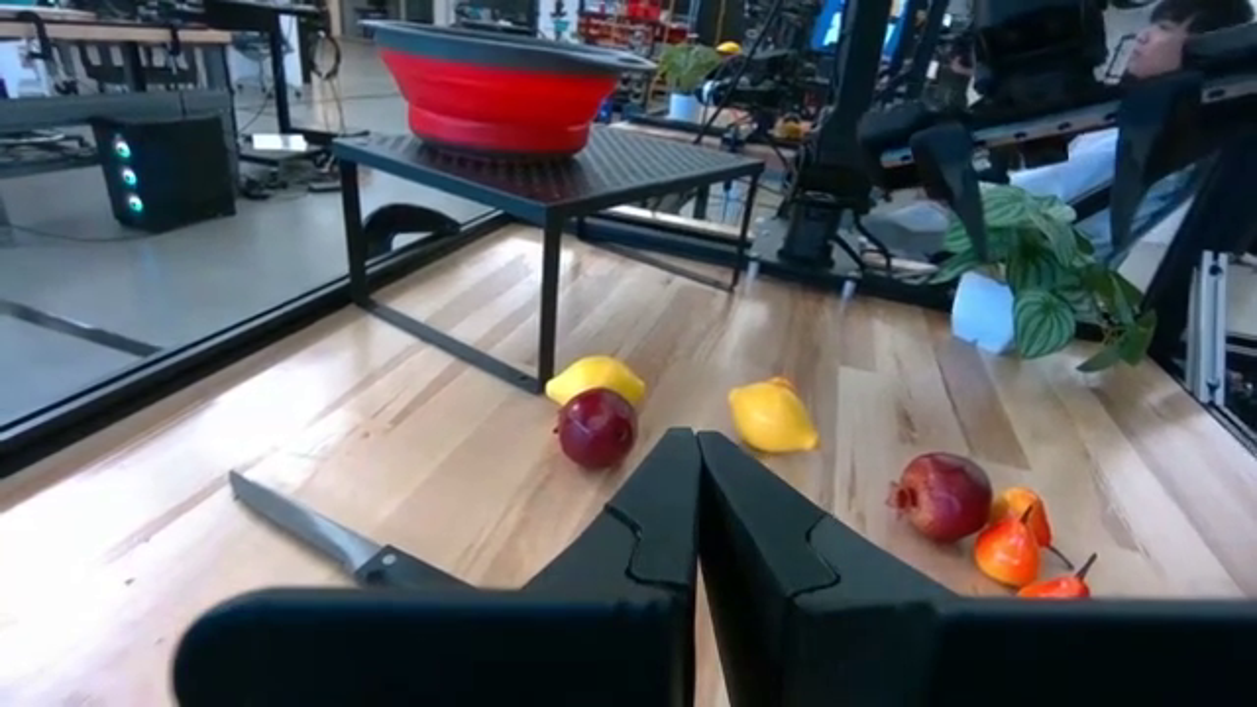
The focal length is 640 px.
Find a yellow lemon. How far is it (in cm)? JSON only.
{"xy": [600, 372], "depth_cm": 42.3}
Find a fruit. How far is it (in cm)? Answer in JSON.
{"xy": [939, 491], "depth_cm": 35.0}
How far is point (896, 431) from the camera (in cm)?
46.7
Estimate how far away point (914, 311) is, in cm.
71.3
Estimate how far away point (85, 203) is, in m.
3.474
